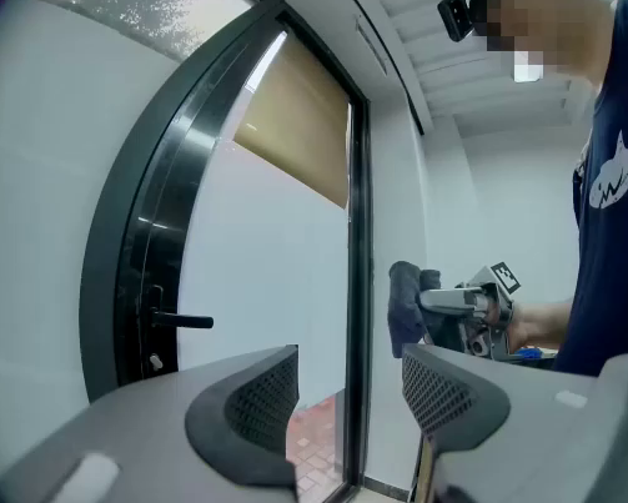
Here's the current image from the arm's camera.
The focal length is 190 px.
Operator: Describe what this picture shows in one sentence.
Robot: Seen between the two jaws of a gripper, a black-framed glass door with a tan shade stands in a white room, while a person in a dark blue shirt on the right holds another gripper with a dark cloth in it.
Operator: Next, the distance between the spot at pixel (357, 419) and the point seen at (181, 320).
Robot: Somewhere around 38.3 in.
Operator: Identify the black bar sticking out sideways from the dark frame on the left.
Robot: It is a door handle.
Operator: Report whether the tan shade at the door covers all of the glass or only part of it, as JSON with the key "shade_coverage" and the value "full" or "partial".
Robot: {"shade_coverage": "partial"}
